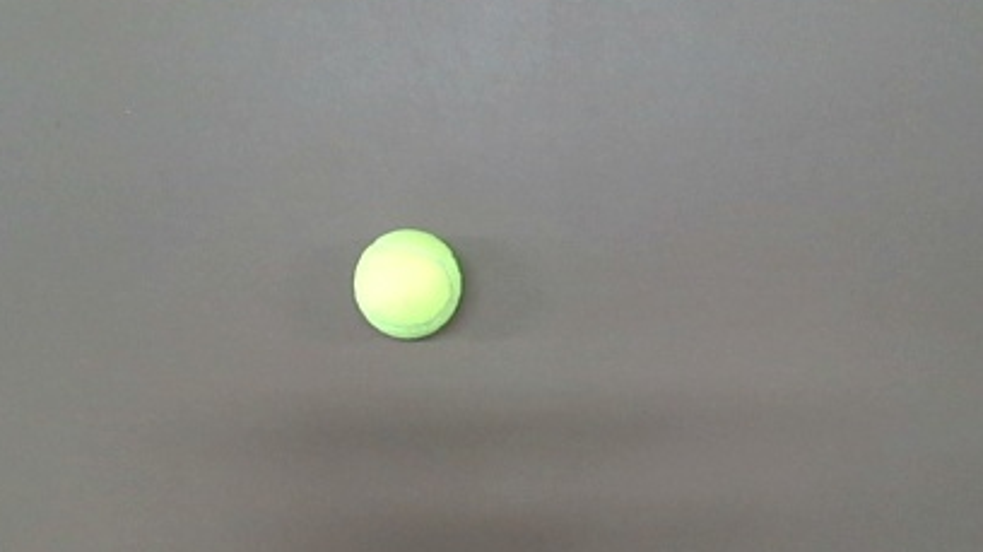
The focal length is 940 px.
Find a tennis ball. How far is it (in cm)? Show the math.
Pixel: (405, 271)
Edges: (408, 230), (408, 338)
Span in the image = 338 - 230 = 108 px
Actual span ≈ 6.5 cm
Distance from the camera = focal length × actual span / span in the image = 940 × 6.5 / 108 = 56.6 cm
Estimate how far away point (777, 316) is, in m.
0.603
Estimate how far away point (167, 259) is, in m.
0.609
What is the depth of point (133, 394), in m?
0.626
